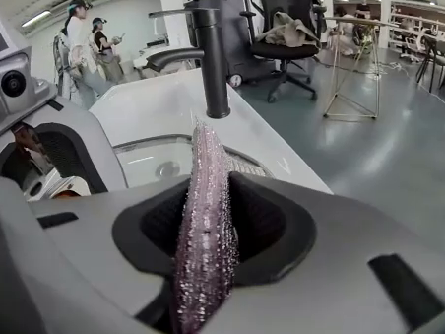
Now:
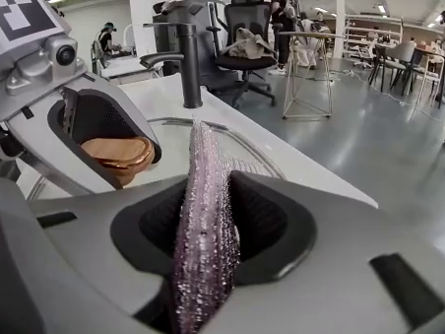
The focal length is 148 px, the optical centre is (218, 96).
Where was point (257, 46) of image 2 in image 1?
[297, 33]
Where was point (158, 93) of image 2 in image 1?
[183, 90]
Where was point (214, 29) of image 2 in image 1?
[248, 13]
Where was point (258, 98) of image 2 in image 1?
[297, 90]
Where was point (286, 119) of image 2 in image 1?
[327, 117]
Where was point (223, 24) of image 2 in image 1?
[259, 8]
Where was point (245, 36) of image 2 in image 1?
[284, 21]
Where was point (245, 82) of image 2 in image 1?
[283, 72]
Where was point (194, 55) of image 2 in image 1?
[218, 49]
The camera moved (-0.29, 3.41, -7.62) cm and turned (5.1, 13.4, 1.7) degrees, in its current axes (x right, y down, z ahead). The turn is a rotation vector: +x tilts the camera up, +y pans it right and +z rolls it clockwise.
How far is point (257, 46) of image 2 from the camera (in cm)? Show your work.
Same point in image 1: (297, 33)
Lens distortion: too large to triangulate
Depth ≈ 124.0 cm
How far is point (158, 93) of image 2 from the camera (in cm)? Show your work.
Same point in image 1: (183, 90)
Lens distortion: small
Corrected for the turn = (183, 90) rotated by (-5.1, -13.4, -1.7) degrees = (144, 105)
Disparity in x = 144 - 158 = -14 px
Pixels from centre = 144 - 218 = -74 px
Depth = (focal length · move right - pixels from centre · move ahead) / disparity = (148 · (-0.29) - (-74) · (-7.62)) / (-14) = (-42.92 - 563.88) / (-14) = -606.8 / (-14) = 43.3 cm
